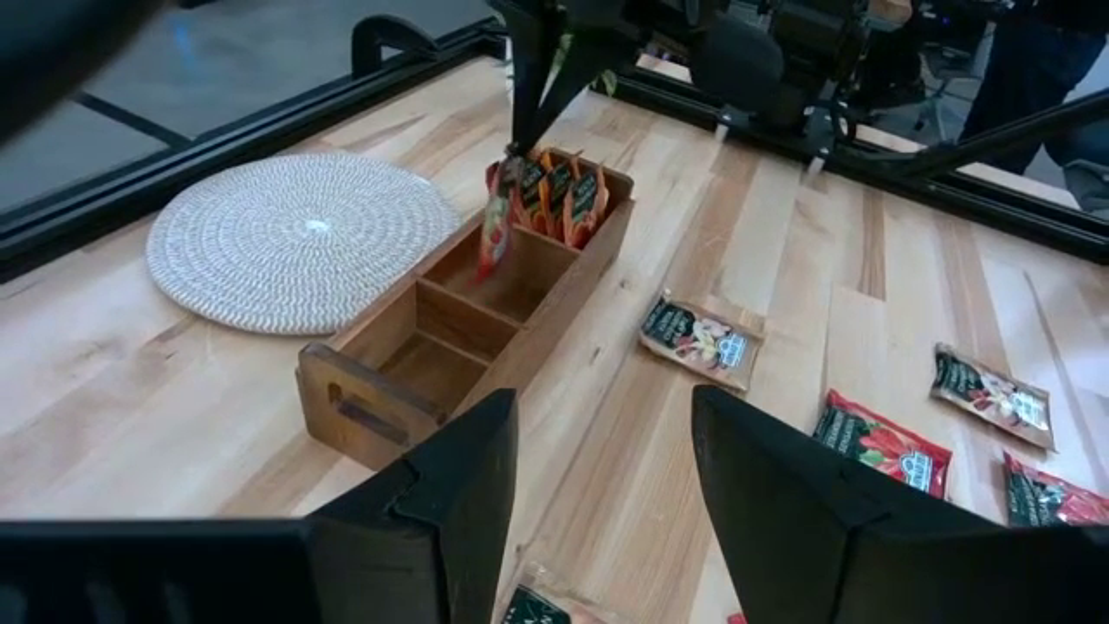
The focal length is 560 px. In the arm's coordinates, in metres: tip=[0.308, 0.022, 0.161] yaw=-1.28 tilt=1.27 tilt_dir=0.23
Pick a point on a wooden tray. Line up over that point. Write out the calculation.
Wooden tray: at (453, 338)
Spot straight below the gripper: below the image
Offset right in the image: about -0.043 m
Offset up in the image: about 0.170 m
Image right, in the arm's axes = (cos(yaw), sin(yaw)) = (cos(-1.28), sin(-1.28)) = (0.287, -0.958)
Image up, in the arm's axes = (-sin(yaw), cos(yaw)) = (0.958, 0.287)
Move = offset right * image right + offset up * image up = -0.043 * (0.287, -0.958) + 0.170 * (0.958, 0.287) = (0.151, 0.090) m
Target = tip + move = (0.308, 0.022) + (0.151, 0.090) = (0.459, 0.112) m
Length of the move = sqrt(0.151^2 + 0.090^2) = 0.176 m
Lined up to begin with (within 0.02 m)? 0.176 >= 0.02, so no
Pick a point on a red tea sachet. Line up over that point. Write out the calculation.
Red tea sachet: at (863, 435)
Spot straight below the gripper: below the image
Offset right in the image: about 0.204 m
Offset up in the image: about 0.146 m
Image right, in the arm's axes = (cos(yaw), sin(yaw)) = (cos(-1.28), sin(-1.28)) = (0.287, -0.958)
Image up, in the arm's axes = (-sin(yaw), cos(yaw)) = (0.958, 0.287)
Move = offset right * image right + offset up * image up = 0.204 * (0.287, -0.958) + 0.146 * (0.958, 0.287) = (0.198, -0.154) m
Target = tip + move = (0.308, 0.022) + (0.198, -0.154) = (0.506, -0.132) m
Length of the move = sqrt(0.198^2 + (-0.154)^2) = 0.251 m
Lined up to begin with (within 0.02 m)? 0.251 >= 0.02, so no
